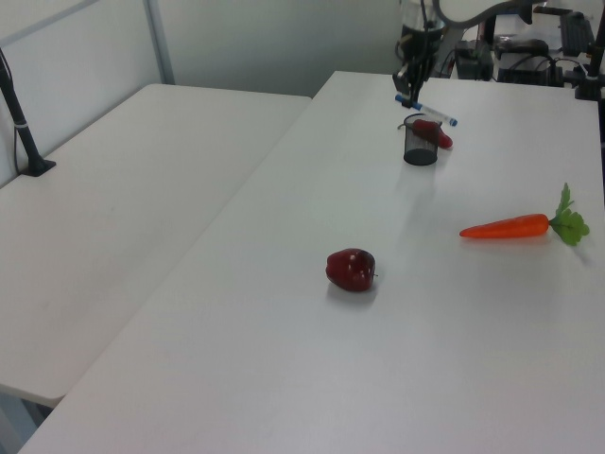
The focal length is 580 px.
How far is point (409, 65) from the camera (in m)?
1.10
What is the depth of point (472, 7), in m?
0.89
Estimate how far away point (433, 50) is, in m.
1.09
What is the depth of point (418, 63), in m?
1.12
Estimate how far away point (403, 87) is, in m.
1.13
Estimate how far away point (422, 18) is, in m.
1.03
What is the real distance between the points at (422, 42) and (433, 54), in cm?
4.0
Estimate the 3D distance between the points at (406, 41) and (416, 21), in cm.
5.0
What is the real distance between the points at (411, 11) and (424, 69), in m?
0.14
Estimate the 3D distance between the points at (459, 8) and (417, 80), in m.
0.25
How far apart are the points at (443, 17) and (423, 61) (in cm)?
20.2
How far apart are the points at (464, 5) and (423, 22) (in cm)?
14.9
